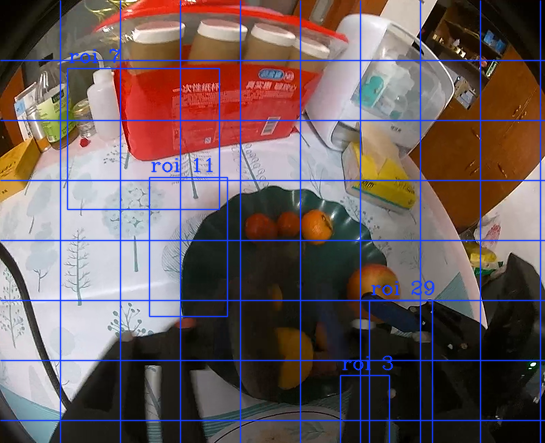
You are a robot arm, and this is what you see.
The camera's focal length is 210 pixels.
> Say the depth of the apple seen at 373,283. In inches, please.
7.3
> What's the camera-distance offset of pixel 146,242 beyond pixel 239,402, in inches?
2.1
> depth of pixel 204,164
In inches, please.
11.0
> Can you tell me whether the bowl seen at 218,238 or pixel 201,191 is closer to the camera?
bowl seen at 218,238
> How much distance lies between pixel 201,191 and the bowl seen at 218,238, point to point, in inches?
3.3
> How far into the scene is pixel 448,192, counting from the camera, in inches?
47.7
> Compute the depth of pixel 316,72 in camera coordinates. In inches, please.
9.0
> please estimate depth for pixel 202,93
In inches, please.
7.6
